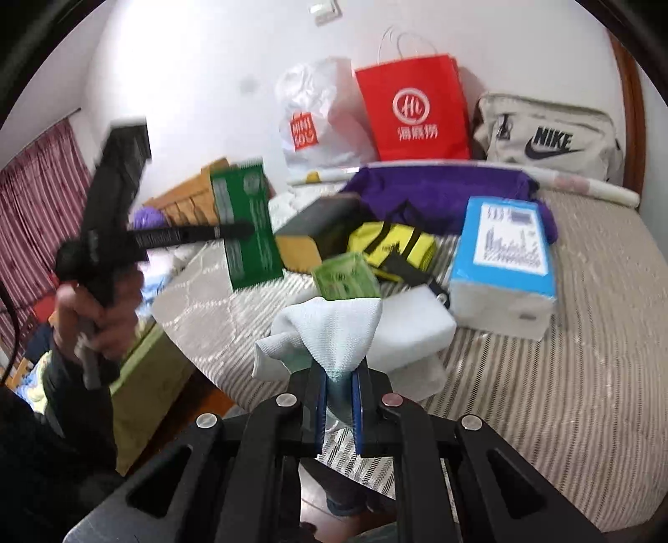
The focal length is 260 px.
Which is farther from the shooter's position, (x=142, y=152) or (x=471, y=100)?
(x=471, y=100)

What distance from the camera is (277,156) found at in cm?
86.9

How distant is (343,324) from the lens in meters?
0.110

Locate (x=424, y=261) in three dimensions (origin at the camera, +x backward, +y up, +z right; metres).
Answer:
(-0.266, 0.025, 0.092)

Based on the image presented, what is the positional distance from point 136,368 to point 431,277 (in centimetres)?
105.7

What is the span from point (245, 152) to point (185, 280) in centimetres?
72.1

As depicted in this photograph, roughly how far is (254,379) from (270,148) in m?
0.891

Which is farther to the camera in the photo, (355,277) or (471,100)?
(471,100)

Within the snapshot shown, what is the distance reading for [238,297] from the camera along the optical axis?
350mm

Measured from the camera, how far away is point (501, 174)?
0.375 m

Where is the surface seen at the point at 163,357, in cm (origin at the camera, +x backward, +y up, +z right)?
(-83.1, -29.4, -70.7)

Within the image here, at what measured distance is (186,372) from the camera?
3.036 feet

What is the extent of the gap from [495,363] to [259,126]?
3.301 ft

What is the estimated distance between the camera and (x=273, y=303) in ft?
1.039

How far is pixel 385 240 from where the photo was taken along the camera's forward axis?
31.4 cm

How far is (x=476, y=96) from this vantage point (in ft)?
1.445

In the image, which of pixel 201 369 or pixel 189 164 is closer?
pixel 201 369

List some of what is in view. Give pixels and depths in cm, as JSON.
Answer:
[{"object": "white cloth", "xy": [335, 335], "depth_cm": 10.8}]
